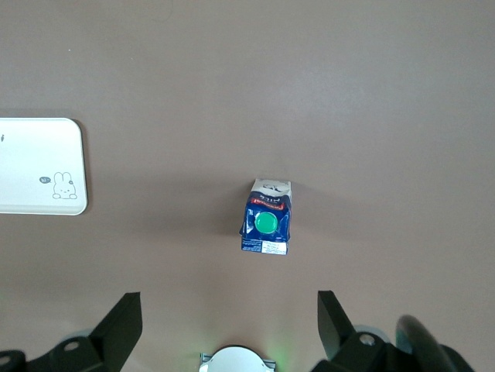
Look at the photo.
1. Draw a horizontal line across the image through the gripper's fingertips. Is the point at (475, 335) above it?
No.
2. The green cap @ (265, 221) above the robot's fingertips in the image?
Yes.
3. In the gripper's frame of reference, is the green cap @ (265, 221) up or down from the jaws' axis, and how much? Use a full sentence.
The up/down move of the end effector in its own frame that lines it up with the green cap @ (265, 221) is 0.026 m down.
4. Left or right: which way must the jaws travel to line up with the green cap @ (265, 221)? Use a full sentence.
Relative to my fingers, the green cap @ (265, 221) is on my right.
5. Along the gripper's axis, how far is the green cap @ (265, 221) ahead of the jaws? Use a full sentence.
For the fingertips to be even with the green cap @ (265, 221), the arm must advance 0.291 m.
